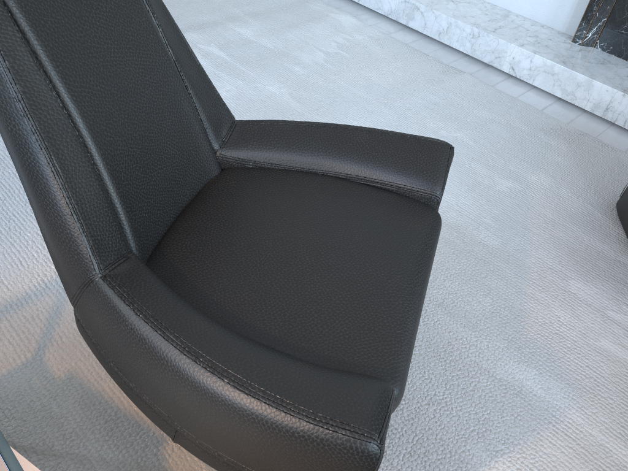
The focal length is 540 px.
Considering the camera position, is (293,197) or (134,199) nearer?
(134,199)

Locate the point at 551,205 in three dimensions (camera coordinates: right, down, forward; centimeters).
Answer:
(82, -3, 188)

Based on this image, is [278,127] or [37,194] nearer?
[37,194]

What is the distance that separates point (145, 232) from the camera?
104 centimetres

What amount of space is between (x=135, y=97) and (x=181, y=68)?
15 centimetres

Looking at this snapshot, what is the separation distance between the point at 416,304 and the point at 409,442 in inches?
14.2

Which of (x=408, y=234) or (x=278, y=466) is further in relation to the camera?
(x=408, y=234)

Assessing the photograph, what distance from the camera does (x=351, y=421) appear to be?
734 mm

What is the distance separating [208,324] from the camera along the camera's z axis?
868mm

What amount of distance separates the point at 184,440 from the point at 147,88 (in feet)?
2.08

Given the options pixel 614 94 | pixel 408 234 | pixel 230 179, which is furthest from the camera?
pixel 614 94

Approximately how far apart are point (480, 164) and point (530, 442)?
1087mm

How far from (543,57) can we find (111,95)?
2.12 metres

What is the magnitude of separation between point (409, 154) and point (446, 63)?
1.57 meters

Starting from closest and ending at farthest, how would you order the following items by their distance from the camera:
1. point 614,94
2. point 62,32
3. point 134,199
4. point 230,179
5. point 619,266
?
point 62,32 < point 134,199 < point 230,179 < point 619,266 < point 614,94

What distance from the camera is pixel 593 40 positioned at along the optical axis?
8.49ft

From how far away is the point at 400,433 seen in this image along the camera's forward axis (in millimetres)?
1190

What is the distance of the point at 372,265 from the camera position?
3.48ft

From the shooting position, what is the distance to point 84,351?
1.26 meters

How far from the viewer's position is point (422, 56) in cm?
267

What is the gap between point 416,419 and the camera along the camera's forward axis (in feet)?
3.99

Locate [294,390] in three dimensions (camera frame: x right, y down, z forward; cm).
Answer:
(-3, 25, 77)

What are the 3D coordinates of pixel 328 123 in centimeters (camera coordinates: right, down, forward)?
(3, -22, 131)
